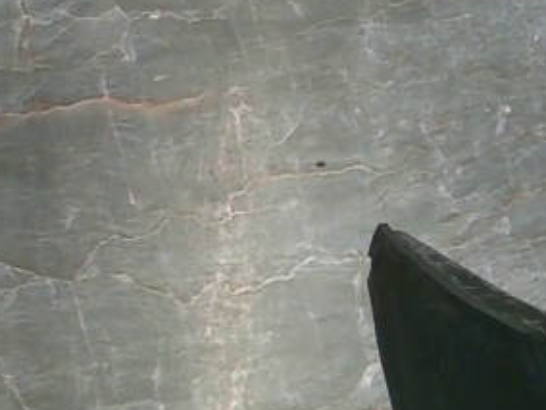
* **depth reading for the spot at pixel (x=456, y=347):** 113 millimeters
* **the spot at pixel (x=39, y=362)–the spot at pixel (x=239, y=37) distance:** 124 millimeters
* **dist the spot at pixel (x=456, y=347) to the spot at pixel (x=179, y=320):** 179 millimeters
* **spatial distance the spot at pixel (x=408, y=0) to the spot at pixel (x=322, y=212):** 77 millimeters
